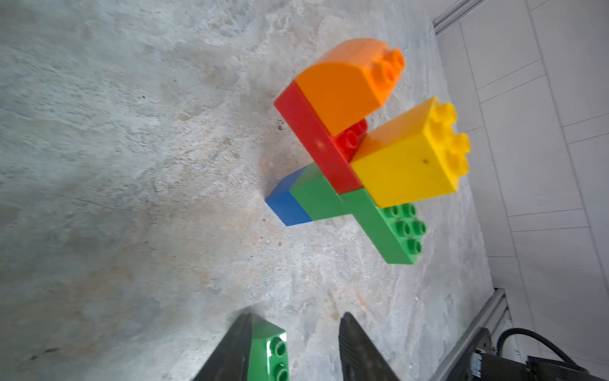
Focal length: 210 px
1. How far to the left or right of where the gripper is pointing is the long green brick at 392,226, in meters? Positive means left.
-0.058
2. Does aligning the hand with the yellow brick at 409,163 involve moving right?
yes
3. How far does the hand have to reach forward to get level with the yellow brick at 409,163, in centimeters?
3.0
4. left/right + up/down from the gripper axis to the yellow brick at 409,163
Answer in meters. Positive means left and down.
(-0.051, -0.059)
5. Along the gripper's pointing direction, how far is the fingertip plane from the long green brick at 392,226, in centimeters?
4.5
